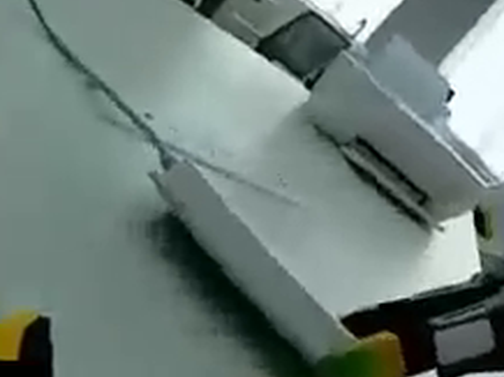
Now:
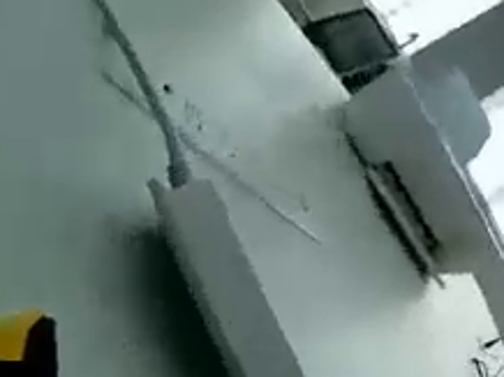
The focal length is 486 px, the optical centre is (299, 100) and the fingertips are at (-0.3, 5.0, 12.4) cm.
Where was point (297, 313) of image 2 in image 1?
[305, 262]
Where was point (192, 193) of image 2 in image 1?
[193, 176]
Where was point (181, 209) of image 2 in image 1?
[187, 188]
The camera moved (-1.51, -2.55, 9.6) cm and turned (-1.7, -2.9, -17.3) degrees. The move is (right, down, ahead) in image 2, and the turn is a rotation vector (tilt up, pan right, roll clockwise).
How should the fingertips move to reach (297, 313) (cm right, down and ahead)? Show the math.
Same point in image 1: (305, 262)
Lens distortion: too large to triangulate
Depth by eye ≈ 33.5 cm
Right of the camera ≈ -0.2 cm
Down from the camera ≈ 15.7 cm
From the fingertips = (right, down, depth) − fingertips = (-0.2, 15.7, 33.5) − (-0.3, 5.0, 12.4) = (0.1, 10.7, 21.1) cm
Between the fingers? no
